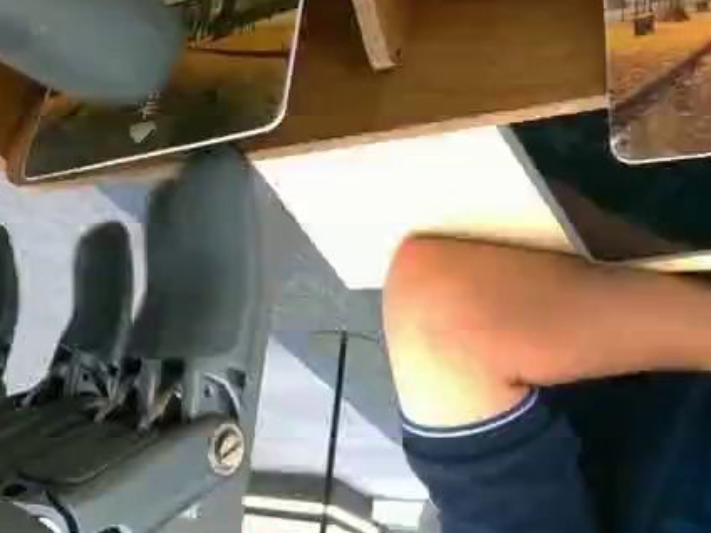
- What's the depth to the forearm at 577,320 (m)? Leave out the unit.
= 0.421
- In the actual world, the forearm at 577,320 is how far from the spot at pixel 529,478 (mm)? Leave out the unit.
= 90
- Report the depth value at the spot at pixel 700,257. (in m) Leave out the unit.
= 0.433
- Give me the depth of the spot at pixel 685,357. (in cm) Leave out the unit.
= 43.5
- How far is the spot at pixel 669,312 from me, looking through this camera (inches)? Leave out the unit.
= 16.9
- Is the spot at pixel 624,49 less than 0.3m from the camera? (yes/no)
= yes
